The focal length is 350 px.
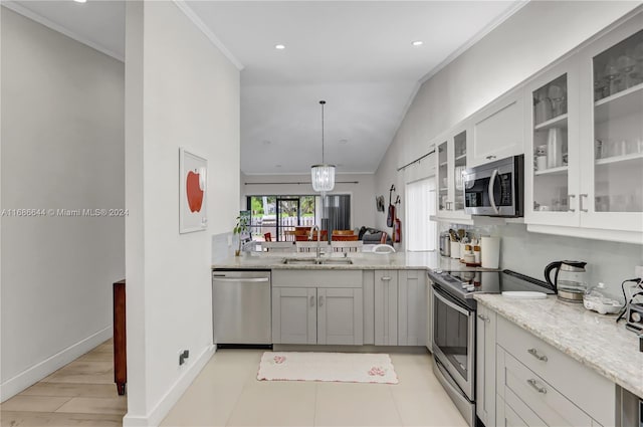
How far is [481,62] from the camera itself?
312cm

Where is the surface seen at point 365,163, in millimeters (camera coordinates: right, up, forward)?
(1243, 1429, 9852)

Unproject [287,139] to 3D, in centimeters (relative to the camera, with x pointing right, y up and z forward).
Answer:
(-77, 170, 791)

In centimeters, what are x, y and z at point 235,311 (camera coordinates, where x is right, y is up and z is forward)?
(-83, -95, 333)

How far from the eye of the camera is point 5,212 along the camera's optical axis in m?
2.56

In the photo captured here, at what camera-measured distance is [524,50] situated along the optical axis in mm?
2490

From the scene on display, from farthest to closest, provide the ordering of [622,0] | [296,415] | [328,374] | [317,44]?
[317,44], [328,374], [296,415], [622,0]

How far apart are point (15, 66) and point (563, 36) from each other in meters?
3.81

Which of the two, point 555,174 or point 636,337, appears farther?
point 555,174

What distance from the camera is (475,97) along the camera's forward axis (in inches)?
127

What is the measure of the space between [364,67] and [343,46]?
65 centimetres

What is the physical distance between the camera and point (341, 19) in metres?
2.92

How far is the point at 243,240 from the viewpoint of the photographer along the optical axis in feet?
13.9

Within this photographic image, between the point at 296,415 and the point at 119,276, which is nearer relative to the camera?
the point at 296,415

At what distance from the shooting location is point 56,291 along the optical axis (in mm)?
2969

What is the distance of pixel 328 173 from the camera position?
6.54 m

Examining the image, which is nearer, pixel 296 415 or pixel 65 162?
pixel 296 415

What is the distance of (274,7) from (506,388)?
9.87ft

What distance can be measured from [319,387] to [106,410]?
149 cm

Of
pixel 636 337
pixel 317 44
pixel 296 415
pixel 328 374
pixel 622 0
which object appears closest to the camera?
pixel 636 337

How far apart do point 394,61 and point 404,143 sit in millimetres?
2589

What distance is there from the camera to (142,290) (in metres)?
2.14

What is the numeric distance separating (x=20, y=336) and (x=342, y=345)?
2597 mm
